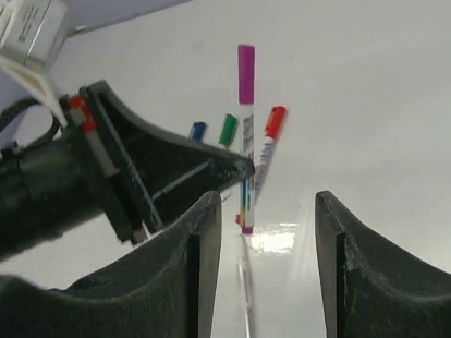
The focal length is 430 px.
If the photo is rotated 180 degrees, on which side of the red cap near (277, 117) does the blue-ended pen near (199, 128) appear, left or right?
right
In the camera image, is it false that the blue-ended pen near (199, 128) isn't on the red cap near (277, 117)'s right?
no
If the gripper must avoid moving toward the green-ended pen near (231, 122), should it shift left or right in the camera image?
right
